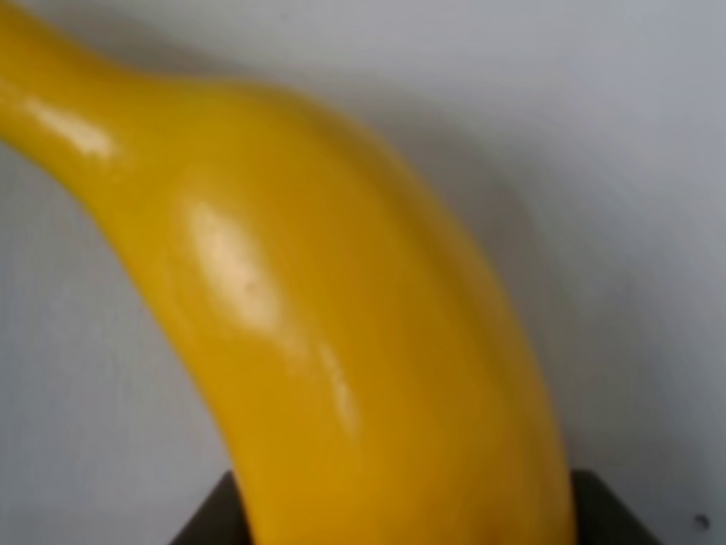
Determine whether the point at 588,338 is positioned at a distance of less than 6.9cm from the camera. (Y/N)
N

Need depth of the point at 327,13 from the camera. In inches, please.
Somewhere near 5.3in.

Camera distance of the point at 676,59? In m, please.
Roughly 0.135m from the viewpoint.

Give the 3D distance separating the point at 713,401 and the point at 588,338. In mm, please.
Around 23mm.

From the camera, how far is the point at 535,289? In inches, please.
5.5in or so.

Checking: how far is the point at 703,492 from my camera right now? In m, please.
Its depth is about 0.145m.

